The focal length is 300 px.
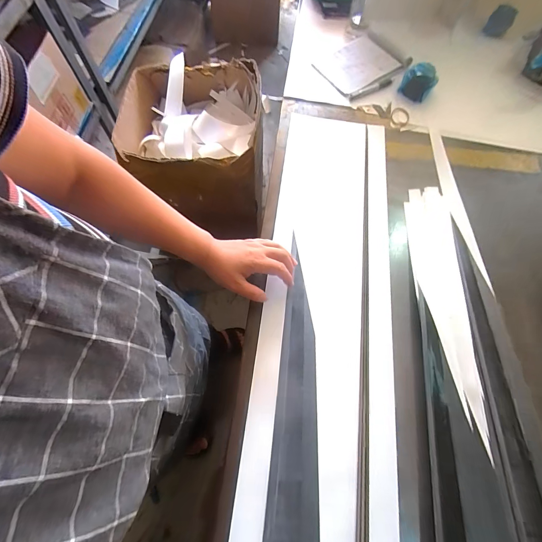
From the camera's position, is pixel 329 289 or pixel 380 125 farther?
pixel 329 289

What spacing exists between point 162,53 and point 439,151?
1.051 m

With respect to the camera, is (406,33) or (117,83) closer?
(406,33)

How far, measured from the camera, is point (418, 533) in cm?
38.7

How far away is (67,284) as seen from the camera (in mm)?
173

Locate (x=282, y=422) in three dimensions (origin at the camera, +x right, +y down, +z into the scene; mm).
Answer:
(17, 218, 421)

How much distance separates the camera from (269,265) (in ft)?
1.445

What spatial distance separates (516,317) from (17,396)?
2.051 feet

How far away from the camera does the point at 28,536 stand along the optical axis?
0.153m

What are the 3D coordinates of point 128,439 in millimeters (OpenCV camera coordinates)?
(-102, 120, 211)

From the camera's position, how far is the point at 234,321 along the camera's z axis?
136.1 centimetres

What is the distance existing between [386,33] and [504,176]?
0.530 metres

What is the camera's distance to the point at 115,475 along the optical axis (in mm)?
204

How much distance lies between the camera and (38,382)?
6.28 inches

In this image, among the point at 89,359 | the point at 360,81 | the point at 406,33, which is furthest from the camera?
the point at 406,33

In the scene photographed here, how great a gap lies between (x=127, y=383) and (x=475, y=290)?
1.762 ft

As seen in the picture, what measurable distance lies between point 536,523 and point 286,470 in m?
0.328

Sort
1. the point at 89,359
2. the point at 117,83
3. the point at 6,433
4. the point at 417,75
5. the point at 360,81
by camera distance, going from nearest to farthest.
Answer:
the point at 6,433
the point at 89,359
the point at 417,75
the point at 360,81
the point at 117,83

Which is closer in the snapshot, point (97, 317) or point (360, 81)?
point (97, 317)

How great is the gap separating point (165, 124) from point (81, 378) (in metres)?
1.280

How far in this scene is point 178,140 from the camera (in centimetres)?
122.1

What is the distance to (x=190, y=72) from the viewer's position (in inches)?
46.96

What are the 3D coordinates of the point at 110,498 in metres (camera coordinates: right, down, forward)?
(-0.108, 0.153, 0.198)
